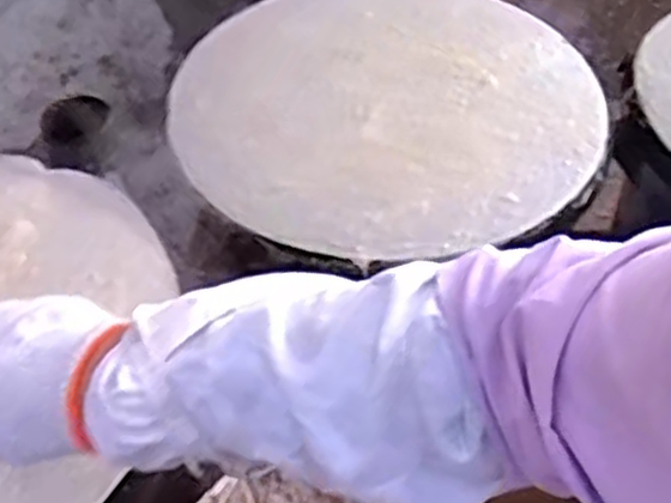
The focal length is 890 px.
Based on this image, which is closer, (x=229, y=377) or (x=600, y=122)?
(x=229, y=377)

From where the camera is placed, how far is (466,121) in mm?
742

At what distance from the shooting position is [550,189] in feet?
2.317

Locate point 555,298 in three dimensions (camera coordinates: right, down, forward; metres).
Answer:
(0.083, 0.018, 0.329)

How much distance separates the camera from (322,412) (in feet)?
1.293

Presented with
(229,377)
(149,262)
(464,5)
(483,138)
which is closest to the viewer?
(229,377)

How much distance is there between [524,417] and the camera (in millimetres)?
339

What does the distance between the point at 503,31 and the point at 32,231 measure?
460 millimetres

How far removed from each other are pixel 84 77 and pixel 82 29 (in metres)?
0.077

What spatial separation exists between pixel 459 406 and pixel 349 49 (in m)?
0.499

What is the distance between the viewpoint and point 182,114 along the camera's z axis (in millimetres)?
775

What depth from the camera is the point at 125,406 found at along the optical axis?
416 mm

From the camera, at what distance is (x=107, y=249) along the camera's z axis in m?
0.666

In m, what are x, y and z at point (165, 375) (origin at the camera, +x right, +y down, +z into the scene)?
(-0.078, 0.057, 0.419)

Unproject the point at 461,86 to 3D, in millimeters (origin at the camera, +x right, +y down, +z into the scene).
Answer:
(112, -146, 773)

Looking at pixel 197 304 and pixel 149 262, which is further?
pixel 149 262

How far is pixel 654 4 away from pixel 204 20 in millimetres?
703

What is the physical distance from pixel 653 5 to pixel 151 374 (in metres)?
1.119

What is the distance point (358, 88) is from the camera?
0.777 metres

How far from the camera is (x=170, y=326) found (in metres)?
0.432

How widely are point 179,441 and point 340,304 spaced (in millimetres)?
101

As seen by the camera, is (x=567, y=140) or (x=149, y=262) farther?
(x=567, y=140)

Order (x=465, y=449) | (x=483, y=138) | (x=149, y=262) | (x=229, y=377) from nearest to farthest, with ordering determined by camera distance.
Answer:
(x=465, y=449) → (x=229, y=377) → (x=149, y=262) → (x=483, y=138)
